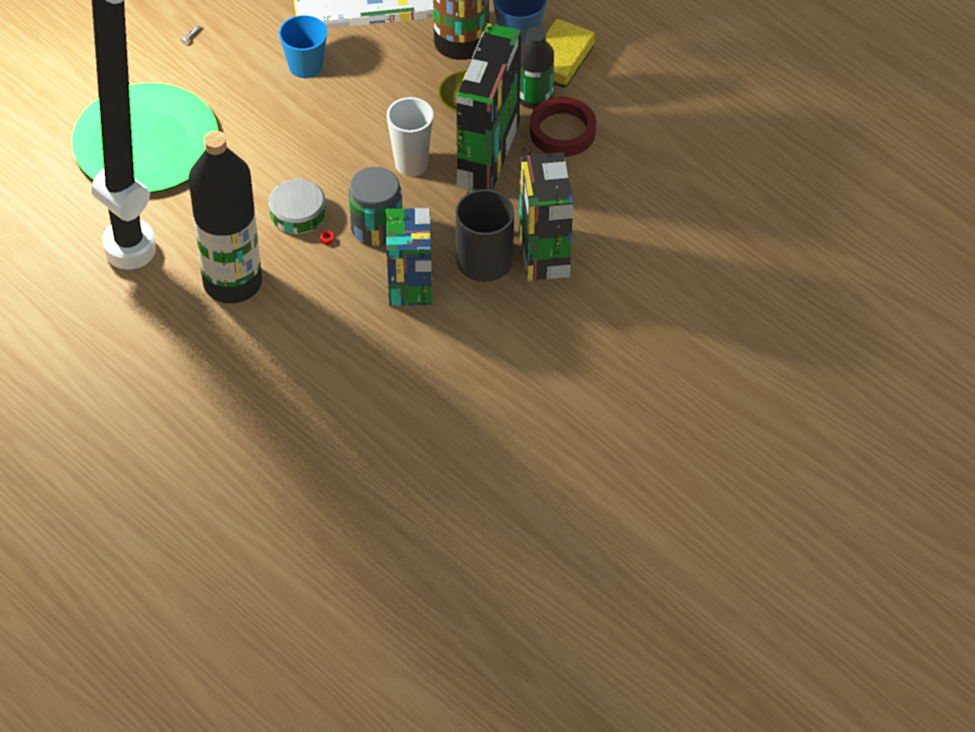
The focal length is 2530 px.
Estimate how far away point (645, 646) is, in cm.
335.5
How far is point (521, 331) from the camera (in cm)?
366.8
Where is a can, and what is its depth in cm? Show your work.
Pixel: (297, 206)
Edges: (268, 206), (325, 206)
Apparent size = 325 - 268 = 57 px
Actual size ≈ 8.4 cm
Distance = focal length × actual size / apparent size = 2530 × 8.4 / 57 = 372.8 cm
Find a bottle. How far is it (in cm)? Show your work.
Pixel: (225, 222)
Edges: (194, 221), (255, 212)
Apparent size = √((255 - 194)² + (221 - 212)²) = 62 px
Actual size ≈ 8.6 cm
Distance = focal length × actual size / apparent size = 2530 × 8.6 / 62 = 350.9 cm
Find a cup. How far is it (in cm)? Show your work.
Pixel: (410, 134)
Edges: (409, 97), (409, 175)
Apparent size = 175 - 97 = 78 px
Actual size ≈ 12.0 cm
Distance = focal length × actual size / apparent size = 2530 × 12.0 / 78 = 389.2 cm
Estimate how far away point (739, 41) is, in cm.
401.4
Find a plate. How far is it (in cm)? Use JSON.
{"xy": [156, 134], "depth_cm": 388.6}
